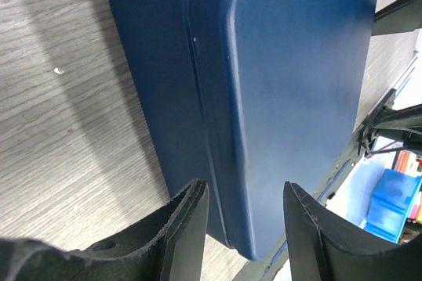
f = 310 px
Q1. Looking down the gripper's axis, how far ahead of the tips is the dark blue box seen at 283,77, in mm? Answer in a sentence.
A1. Along the gripper's pointing direction, the dark blue box seen at 283,77 lies ahead of the fingertips by 48 mm.

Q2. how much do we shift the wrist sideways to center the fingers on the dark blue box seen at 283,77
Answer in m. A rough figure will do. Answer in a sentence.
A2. In the left-right direction, the dark blue box seen at 283,77 is displaced from the claw by 0.02 m right.

